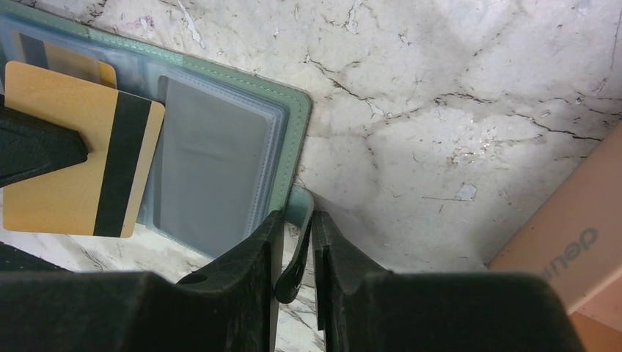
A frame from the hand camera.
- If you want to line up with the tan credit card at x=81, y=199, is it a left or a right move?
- The answer is left.
